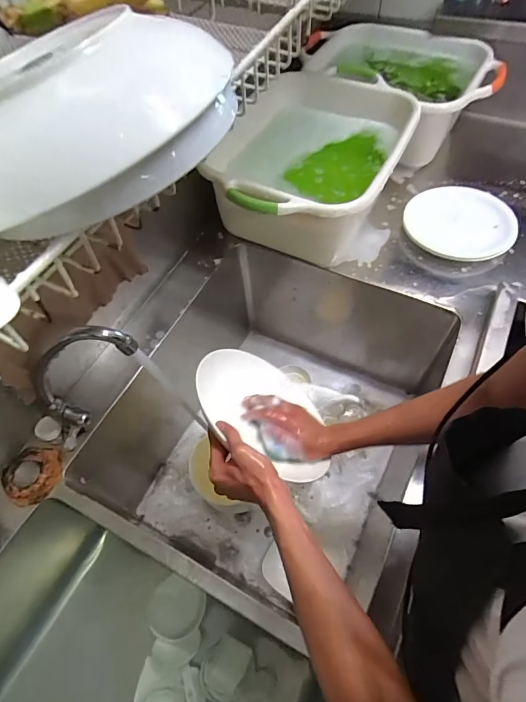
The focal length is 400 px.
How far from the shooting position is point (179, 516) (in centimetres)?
94.7

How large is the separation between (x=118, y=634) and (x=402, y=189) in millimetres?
1193

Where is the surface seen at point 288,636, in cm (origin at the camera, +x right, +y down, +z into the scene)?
(3.4, 38.1, 52.3)

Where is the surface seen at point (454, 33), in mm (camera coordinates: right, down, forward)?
(455, -753, 954)

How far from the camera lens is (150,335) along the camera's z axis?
80.0 cm

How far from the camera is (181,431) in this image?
1.07m

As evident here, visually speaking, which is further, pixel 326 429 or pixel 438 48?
pixel 438 48

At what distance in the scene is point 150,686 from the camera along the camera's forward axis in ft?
2.25

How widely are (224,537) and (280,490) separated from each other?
20.64 inches

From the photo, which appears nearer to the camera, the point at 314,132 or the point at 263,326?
the point at 314,132

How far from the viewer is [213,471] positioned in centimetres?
51.1

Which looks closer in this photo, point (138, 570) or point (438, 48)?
point (138, 570)

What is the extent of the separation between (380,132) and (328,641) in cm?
95.7

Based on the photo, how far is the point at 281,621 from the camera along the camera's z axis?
20.99 inches

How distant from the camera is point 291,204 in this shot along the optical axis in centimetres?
68.6

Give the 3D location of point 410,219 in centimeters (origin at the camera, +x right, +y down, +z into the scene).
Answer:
(32.7, -29.1, 88.6)

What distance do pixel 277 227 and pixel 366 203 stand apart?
0.18 metres

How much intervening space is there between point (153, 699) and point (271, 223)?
888 millimetres

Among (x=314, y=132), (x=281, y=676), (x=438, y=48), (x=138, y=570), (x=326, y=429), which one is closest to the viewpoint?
(x=326, y=429)

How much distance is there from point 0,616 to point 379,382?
0.96m

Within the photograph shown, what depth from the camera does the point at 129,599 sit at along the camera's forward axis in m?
0.81

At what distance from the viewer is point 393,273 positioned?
0.85 metres

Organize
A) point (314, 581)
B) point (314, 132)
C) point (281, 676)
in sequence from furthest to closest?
point (314, 132) > point (281, 676) > point (314, 581)
